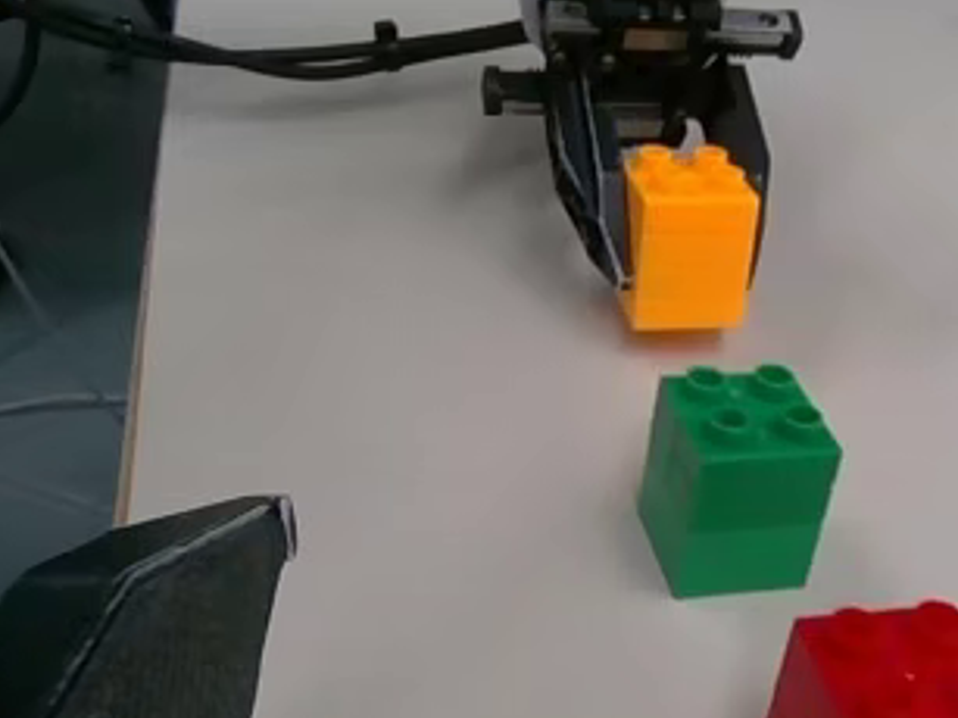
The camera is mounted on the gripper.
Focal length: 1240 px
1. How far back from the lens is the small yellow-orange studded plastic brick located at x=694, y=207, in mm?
301
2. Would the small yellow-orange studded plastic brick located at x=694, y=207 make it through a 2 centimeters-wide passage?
No.
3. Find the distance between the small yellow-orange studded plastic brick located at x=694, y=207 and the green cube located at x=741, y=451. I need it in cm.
8.9
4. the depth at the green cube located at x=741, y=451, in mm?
236
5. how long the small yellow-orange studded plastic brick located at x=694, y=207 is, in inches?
1.8
